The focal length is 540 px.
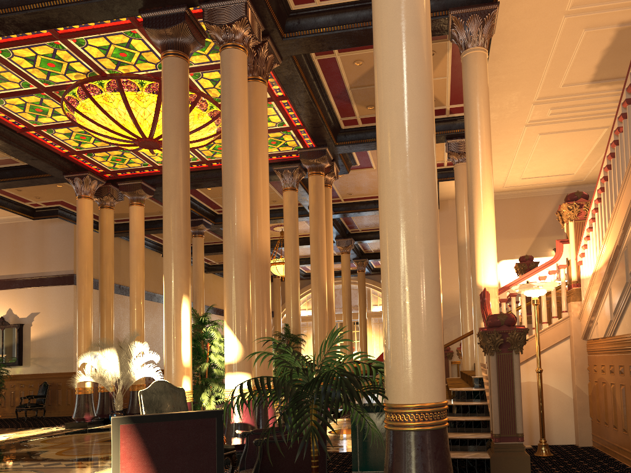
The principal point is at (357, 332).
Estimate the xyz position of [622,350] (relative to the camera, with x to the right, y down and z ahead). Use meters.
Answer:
(2.73, 0.19, 5.52)

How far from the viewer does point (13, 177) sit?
1274cm

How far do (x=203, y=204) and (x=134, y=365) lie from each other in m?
5.64

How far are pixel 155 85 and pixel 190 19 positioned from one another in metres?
2.37

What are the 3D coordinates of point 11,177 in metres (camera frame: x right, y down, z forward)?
(-8.30, -3.67, 12.76)

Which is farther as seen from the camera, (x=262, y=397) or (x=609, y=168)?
(x=609, y=168)

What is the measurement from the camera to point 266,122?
7850 millimetres

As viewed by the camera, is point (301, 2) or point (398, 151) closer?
point (398, 151)

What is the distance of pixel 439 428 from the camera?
9.67 feet

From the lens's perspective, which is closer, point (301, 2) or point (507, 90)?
point (301, 2)

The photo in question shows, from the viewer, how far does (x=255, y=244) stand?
7613 millimetres

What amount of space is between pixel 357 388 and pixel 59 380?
52.2 ft

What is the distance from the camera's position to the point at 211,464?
3305 millimetres

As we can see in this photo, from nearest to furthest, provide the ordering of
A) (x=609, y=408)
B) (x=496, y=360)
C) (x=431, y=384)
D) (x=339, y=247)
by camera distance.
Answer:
(x=431, y=384)
(x=496, y=360)
(x=609, y=408)
(x=339, y=247)

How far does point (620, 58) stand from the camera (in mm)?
9404

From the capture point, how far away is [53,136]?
36.5 ft

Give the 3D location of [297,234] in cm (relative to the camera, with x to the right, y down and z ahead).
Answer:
(-146, -230, 1263)

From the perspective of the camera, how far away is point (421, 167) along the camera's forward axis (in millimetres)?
3028

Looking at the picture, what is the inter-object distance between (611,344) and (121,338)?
17.0 meters

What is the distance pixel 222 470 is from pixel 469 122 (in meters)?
5.90

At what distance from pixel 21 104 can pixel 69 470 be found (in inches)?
283

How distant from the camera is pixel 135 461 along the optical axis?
10.3 feet

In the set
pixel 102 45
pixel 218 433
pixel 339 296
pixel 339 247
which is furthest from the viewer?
pixel 339 296
